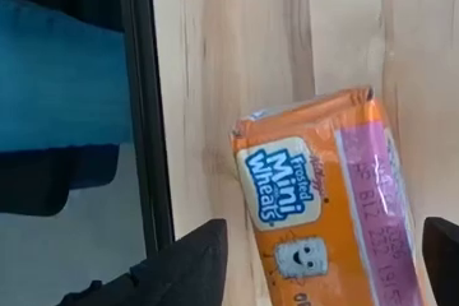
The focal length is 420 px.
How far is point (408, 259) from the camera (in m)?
0.105
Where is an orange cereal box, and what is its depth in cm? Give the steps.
Position in the image: (315, 151)
Edges: (259, 251), (409, 214)
Apparent span = sqrt((409 - 259)^2 + (251 - 214)^2) = 154 px
True span: about 4.1 cm
Distance = focal length * true span / apparent span = 420 * 4.1 / 154 = 11.2 cm
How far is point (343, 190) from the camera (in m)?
0.105
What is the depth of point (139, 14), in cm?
25.1
